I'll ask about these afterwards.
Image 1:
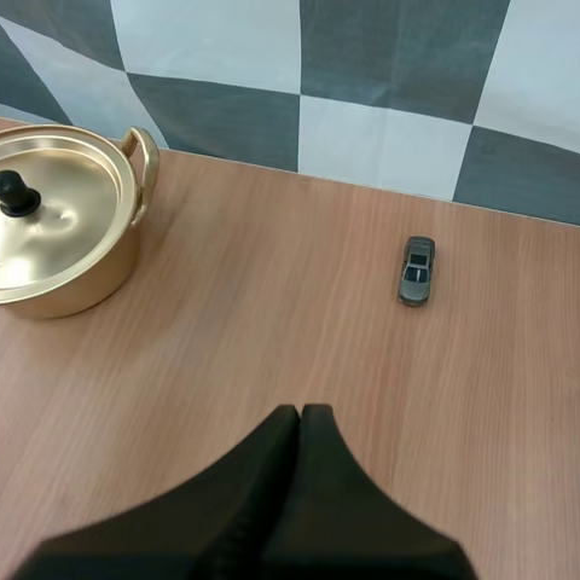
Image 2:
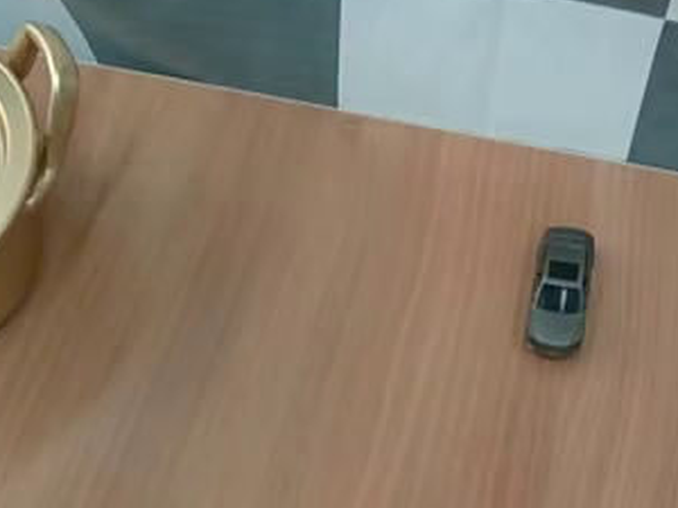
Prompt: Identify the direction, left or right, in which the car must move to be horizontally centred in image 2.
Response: left

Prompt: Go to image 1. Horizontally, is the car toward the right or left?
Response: right

